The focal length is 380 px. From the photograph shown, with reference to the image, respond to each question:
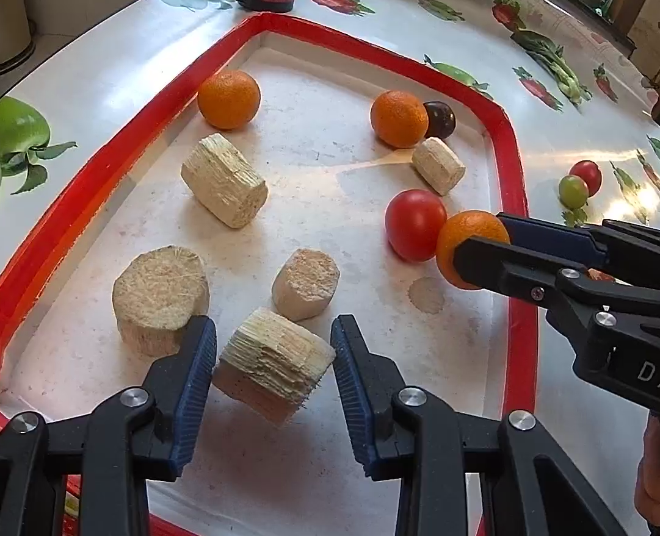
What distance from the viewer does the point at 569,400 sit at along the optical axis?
177 millimetres

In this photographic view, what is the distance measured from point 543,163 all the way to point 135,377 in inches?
13.32

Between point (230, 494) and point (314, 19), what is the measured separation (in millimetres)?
382

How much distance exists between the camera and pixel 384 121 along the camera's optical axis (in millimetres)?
208

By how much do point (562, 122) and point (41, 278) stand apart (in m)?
0.489

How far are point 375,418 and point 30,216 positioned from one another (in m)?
0.171

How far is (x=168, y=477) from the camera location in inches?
2.59

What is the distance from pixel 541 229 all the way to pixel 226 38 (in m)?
0.213

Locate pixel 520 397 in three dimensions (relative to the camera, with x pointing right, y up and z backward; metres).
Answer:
(0.084, -0.057, -0.142)

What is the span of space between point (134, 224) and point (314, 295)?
0.287 ft

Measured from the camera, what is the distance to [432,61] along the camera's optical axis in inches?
12.81

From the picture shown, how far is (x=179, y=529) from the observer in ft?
0.296

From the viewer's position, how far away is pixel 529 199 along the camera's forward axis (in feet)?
0.828

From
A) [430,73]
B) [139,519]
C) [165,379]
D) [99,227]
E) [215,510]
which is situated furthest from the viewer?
[430,73]

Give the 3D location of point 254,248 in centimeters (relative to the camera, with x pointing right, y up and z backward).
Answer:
(-3.4, 0.9, -16.5)

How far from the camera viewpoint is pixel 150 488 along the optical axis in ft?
0.346

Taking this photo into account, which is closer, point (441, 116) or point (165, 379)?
point (165, 379)

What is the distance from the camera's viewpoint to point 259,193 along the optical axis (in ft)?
0.511

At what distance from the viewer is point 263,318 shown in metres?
0.110

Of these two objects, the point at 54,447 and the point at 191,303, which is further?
the point at 191,303

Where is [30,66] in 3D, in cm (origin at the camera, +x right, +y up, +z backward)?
(-137.3, 92.5, -114.8)

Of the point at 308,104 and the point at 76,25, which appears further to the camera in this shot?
the point at 76,25

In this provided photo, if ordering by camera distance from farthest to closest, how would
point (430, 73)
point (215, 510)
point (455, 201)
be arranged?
1. point (430, 73)
2. point (455, 201)
3. point (215, 510)
